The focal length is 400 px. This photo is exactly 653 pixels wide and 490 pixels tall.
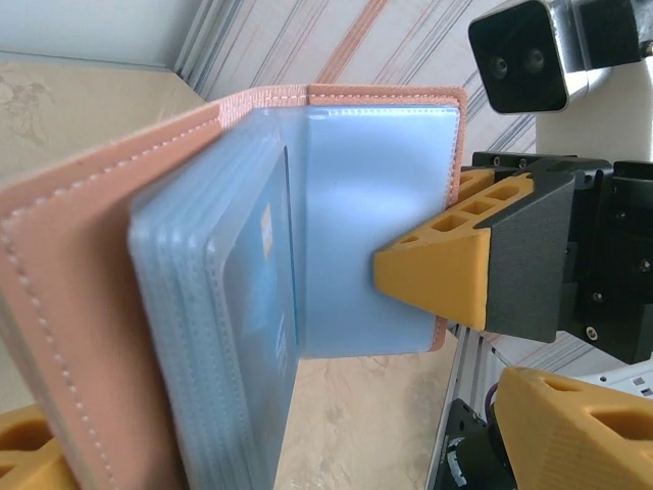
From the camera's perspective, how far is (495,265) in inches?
4.88

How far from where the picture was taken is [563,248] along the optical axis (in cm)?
13.2

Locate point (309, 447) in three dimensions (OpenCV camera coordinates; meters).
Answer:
(-0.012, 0.192, 0.370)

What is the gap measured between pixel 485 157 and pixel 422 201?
6.8 cm

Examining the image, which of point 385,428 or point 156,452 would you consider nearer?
point 156,452

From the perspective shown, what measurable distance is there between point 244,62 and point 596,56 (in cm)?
72.1

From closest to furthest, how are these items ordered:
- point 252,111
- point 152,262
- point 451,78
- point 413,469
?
1. point 152,262
2. point 252,111
3. point 413,469
4. point 451,78

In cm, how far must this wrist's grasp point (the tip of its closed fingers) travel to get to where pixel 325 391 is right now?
35.8

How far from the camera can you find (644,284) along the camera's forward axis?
0.13m

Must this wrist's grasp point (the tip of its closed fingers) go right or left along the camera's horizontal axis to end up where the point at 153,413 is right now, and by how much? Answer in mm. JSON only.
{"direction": "left", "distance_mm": 29}

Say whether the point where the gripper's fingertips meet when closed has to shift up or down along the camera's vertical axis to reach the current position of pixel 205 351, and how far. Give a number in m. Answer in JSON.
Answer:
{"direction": "up", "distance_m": 0.017}

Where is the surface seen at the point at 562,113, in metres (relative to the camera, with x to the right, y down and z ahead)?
(0.096, -0.051, 0.158)

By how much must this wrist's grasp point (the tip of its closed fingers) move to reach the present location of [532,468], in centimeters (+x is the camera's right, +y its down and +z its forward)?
(4.1, 1.1, -1.5)

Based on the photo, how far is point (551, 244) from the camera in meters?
0.13

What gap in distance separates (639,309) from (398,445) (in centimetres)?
36.4

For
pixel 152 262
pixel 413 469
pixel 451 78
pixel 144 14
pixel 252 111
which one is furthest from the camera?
pixel 144 14

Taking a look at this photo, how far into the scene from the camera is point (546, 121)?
16.5 cm

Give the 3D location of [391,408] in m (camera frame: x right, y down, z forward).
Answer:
(0.082, 0.197, 0.469)

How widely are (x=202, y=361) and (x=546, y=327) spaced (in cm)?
12.5

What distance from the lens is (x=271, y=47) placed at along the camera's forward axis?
2.365ft

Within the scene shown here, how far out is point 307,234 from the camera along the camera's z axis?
0.446 feet

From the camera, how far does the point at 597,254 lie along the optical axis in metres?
0.14

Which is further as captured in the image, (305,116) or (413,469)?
(413,469)

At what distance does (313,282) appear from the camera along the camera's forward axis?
0.14 m

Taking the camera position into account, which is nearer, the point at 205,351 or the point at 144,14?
the point at 205,351

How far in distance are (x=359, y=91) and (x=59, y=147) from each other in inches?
17.75
